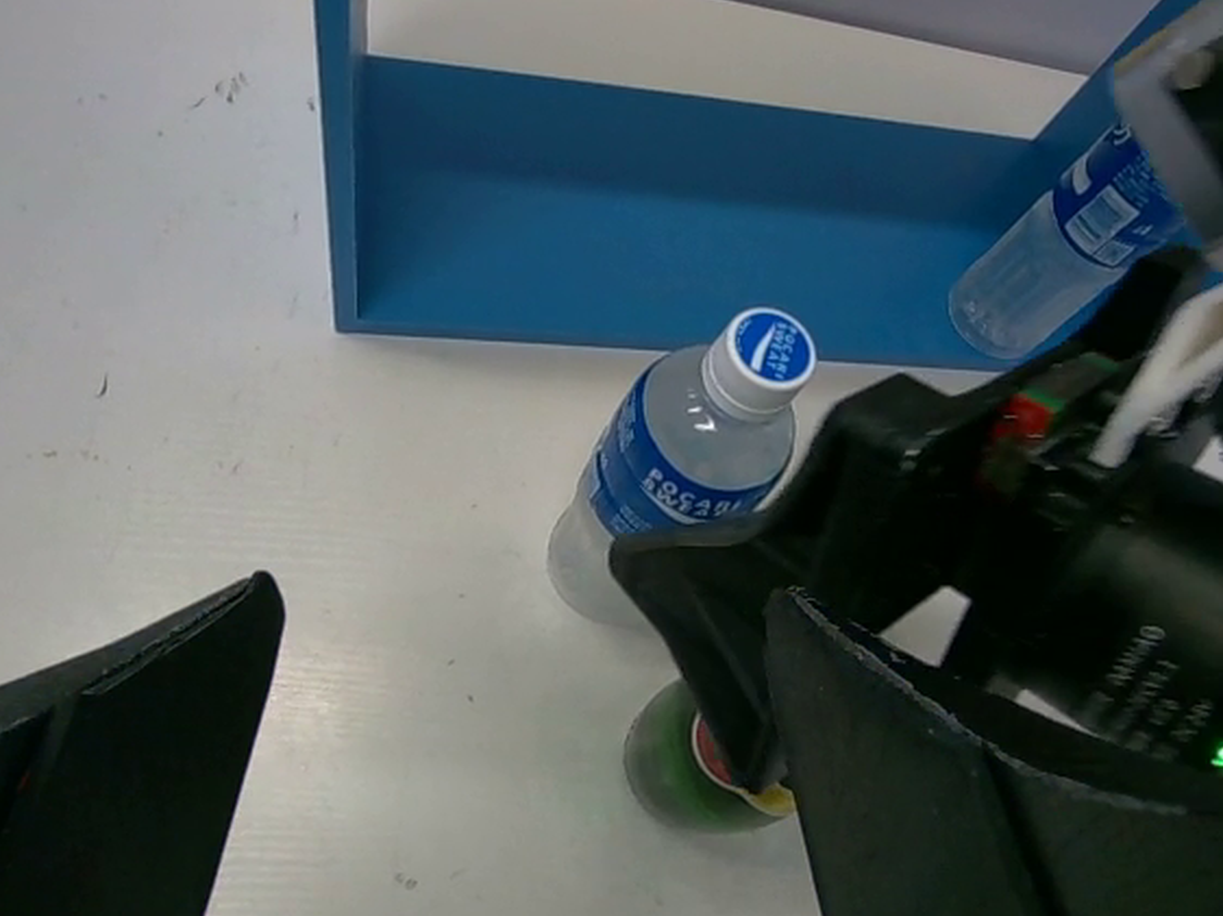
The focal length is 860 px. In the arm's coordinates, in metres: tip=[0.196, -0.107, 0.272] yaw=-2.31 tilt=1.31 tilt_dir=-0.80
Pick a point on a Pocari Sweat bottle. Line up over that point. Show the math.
Pocari Sweat bottle: pixel (695, 444)
Going straight down, the gripper lands at: (408, 771)
Error right in the image ≈ 0.074 m
Error up in the image ≈ 0.088 m
Image right, in the arm's axes = (cos(yaw), sin(yaw)) = (cos(-2.31), sin(-2.31)) = (-0.674, -0.739)
Image up, in the arm's axes = (-sin(yaw), cos(yaw)) = (0.739, -0.674)
Move = error right * image right + error up * image up = 0.074 * (-0.674, -0.739) + 0.088 * (0.739, -0.674) = (0.015, -0.114) m
New position = tip + move = (0.196, -0.107) + (0.015, -0.114) = (0.211, -0.221) m
Length of the move = sqrt(0.015^2 + (-0.114)^2) = 0.115 m
Already lined up (within 0.02 m)? 0.115 >= 0.02, so no
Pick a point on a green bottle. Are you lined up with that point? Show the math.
Green bottle: pixel (675, 769)
Going straight down, the gripper lands at: (408, 771)
Error right in the image ≈ 0.098 m
Error up in the image ≈ -0.004 m
Image right, in the arm's axes = (cos(yaw), sin(yaw)) = (cos(-2.31), sin(-2.31)) = (-0.674, -0.739)
Image up, in the arm's axes = (-sin(yaw), cos(yaw)) = (0.739, -0.674)
Move = error right * image right + error up * image up = 0.098 * (-0.674, -0.739) + (-0.004) * (0.739, -0.674) = (-0.069, -0.070) m
New position = tip + move = (0.196, -0.107) + (-0.069, -0.070) = (0.127, -0.177) m
Length of the move = sqrt((-0.069)^2 + (-0.070)^2) = 0.098 m
Lined up (within 0.02 m)? 0.098 >= 0.02, so no
